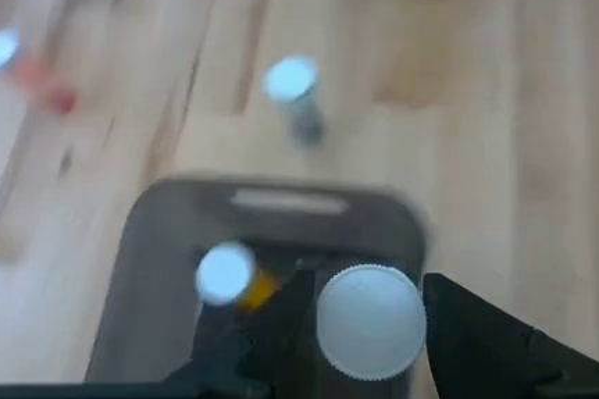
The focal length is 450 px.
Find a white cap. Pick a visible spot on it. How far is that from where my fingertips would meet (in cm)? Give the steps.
Where the fingertips would meet: pixel (372, 291), depth ≈ 11.0 cm
White cap: pixel (367, 323), depth ≈ 10.6 cm
Ahead = object depth - fingertip depth = 10.6 - 11.0 = -0.4 cm
Right of the fingertips ≈ -0.1 cm
Down from the fingertips ≈ 0.7 cm
Total distance = sqrt(ahead^2 + right^2 + down^2) = sqrt((-0.4)^2 + (-0.1)^2 + 0.7^2) = 0.8 cm
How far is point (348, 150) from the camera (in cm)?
29.8
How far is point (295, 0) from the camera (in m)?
0.339
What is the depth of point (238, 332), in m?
0.074
